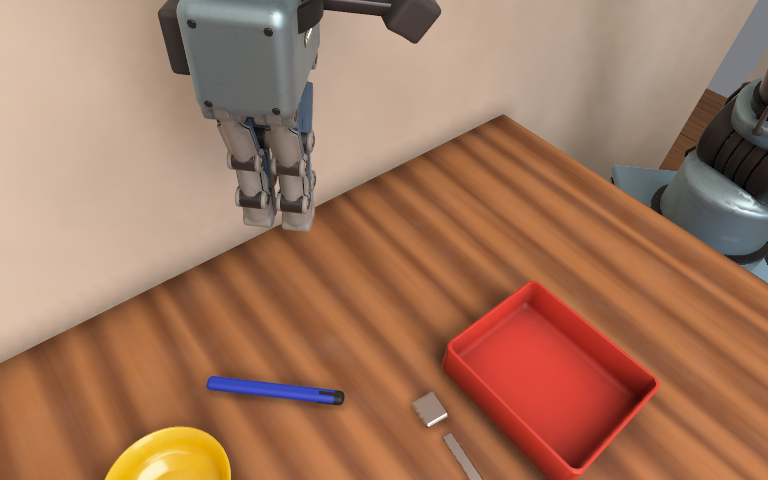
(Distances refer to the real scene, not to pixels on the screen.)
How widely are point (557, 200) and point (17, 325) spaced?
2.143 feet

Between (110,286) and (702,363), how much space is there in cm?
64.0

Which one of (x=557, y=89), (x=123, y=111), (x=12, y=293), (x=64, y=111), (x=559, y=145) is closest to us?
(x=64, y=111)

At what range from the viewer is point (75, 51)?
388 millimetres

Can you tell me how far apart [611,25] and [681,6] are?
282mm

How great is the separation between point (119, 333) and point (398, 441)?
309 millimetres

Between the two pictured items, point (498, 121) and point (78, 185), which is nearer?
point (78, 185)

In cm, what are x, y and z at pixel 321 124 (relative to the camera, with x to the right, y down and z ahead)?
(-7.2, -13.4, 60.4)

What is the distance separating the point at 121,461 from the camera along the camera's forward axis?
0.43 m

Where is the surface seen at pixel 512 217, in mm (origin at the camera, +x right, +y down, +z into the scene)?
(173, -30, 703)

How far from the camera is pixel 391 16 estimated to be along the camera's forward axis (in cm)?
27.4

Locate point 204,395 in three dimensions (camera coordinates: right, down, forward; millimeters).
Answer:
(-174, 151, 506)

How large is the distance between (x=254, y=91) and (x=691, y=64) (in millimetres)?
1454

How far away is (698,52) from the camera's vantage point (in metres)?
1.34

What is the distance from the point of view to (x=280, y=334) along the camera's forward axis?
558 mm

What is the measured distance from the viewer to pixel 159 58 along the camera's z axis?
433 millimetres

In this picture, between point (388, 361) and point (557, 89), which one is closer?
point (388, 361)

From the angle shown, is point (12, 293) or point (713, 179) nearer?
point (12, 293)

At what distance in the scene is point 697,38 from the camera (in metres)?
1.27

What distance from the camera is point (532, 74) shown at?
0.85 metres

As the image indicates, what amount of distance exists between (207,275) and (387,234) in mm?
223

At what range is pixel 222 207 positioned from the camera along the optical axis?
582 mm

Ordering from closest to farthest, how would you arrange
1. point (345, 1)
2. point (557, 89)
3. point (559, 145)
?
point (345, 1)
point (557, 89)
point (559, 145)
